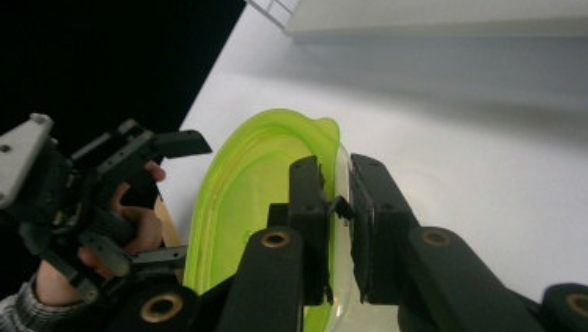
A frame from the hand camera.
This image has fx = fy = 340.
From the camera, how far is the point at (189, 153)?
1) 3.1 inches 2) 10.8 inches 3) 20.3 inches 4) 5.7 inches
2
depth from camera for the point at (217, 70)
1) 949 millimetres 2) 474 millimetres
2
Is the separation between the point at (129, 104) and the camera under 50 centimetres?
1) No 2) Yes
1
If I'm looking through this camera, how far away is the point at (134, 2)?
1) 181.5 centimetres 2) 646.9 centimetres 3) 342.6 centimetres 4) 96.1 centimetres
4
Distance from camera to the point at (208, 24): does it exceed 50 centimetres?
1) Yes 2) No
1
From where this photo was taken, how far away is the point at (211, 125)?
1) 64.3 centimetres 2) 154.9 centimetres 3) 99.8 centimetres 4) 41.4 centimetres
4
